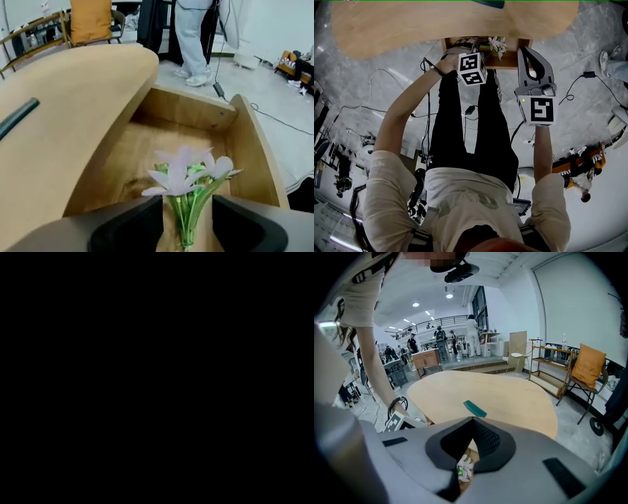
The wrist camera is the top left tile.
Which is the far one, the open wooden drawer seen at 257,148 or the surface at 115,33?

The surface at 115,33

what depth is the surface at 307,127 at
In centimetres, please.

~68.0 cm

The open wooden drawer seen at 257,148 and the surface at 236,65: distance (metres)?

~2.352 m

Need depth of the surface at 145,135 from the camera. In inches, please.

~8.8 in

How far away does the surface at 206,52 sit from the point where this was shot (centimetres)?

~139.9 cm

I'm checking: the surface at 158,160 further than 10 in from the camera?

No

